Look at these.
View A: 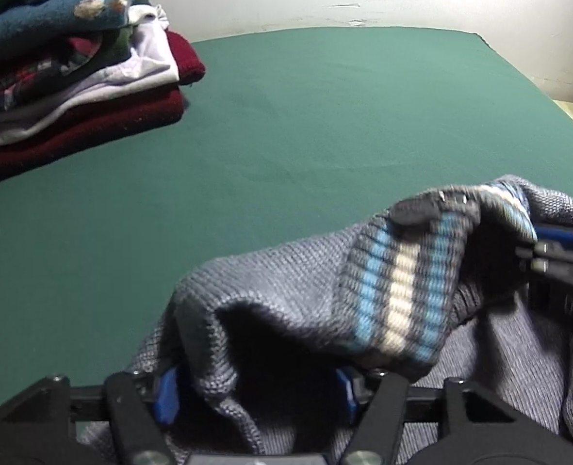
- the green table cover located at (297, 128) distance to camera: 29.5 cm
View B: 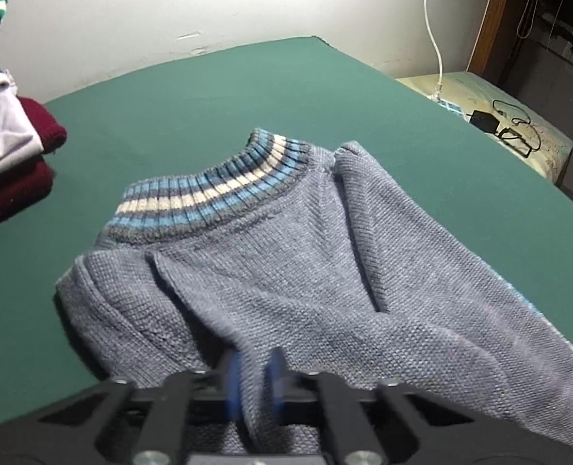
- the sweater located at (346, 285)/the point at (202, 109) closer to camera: the sweater located at (346, 285)
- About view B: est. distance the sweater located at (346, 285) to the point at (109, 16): 44.0 cm
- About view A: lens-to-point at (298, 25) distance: 47.4 cm
